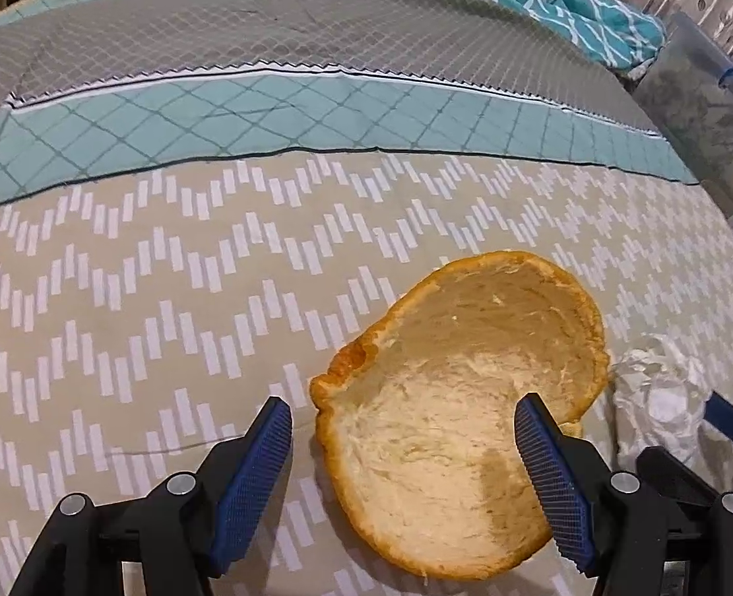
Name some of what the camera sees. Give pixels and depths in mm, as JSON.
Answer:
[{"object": "bed", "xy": [118, 323], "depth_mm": 134}]

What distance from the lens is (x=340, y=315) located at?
162 millimetres

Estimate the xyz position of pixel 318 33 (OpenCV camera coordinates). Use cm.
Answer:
(-4.3, -21.1, 27.5)

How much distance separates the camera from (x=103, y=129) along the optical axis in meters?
0.17

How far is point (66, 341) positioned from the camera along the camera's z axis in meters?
0.12

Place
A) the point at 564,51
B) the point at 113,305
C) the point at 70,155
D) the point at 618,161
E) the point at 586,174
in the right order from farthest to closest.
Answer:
the point at 564,51, the point at 618,161, the point at 586,174, the point at 70,155, the point at 113,305

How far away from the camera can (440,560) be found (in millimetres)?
96

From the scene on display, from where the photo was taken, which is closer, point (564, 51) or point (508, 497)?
point (508, 497)

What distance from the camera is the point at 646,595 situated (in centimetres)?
3.7

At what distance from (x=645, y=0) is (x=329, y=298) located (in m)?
1.55

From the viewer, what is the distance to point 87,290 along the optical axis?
13.5 cm

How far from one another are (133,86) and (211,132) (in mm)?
77

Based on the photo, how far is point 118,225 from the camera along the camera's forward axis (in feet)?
0.49

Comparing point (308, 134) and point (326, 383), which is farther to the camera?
point (308, 134)

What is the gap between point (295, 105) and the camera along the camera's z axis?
0.22 metres

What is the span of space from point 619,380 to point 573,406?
3.45 inches

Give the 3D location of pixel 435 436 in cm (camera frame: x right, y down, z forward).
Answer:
(2.2, 4.4, 12.3)

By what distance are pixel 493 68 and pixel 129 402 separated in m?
0.39
